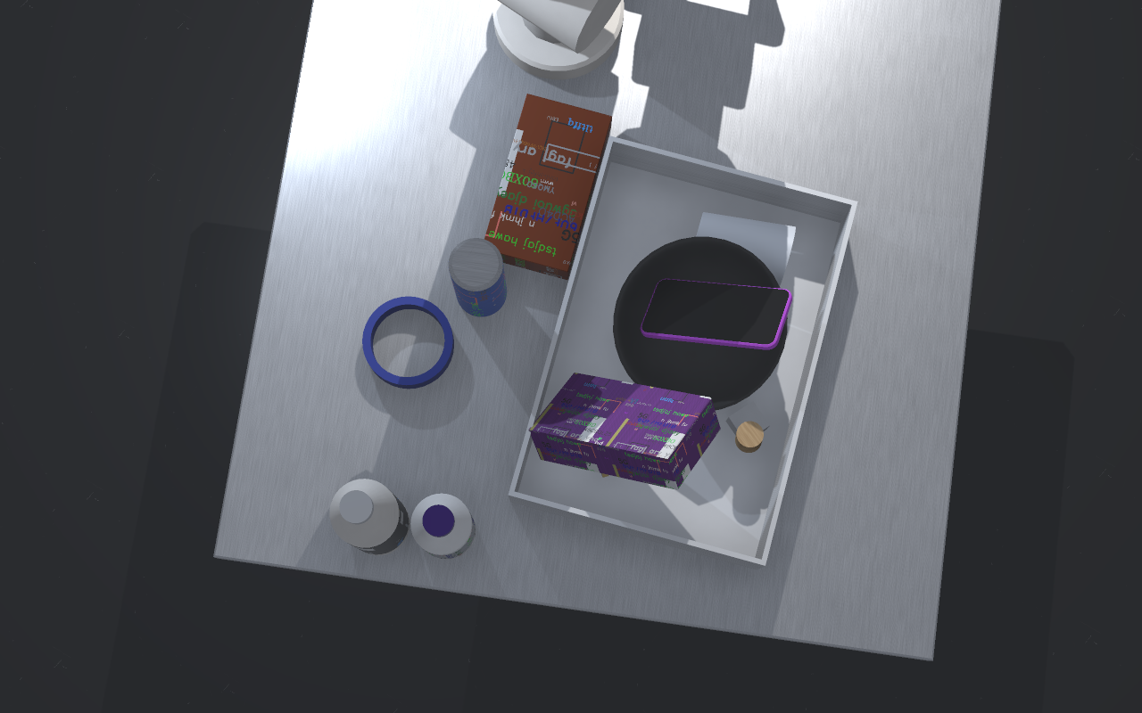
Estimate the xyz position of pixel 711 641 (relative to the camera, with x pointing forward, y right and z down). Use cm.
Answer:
(251.8, 20.7, 41.9)

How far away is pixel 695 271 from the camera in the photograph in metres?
1.76

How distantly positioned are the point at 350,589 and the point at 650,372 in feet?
3.08

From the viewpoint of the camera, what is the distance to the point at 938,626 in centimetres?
252.4

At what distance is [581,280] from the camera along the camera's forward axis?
1788 millimetres

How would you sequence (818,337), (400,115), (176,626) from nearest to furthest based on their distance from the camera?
(818,337) < (400,115) < (176,626)

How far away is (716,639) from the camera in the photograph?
2.52m

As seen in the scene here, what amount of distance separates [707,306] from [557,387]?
181 mm

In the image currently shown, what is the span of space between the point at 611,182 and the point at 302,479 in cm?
44.8

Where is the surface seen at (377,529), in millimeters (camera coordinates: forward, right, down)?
(1588, -179, 161)

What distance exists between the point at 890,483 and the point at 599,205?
0.42m

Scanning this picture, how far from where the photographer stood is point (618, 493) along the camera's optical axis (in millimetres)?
1749

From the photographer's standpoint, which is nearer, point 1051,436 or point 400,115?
point 400,115

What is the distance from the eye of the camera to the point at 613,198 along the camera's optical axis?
5.917 ft

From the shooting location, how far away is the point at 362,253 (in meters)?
1.79

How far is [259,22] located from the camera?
268.2cm

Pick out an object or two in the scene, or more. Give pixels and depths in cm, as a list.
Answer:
- phone (716, 314): 170.1 cm

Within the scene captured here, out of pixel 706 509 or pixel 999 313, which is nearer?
pixel 706 509
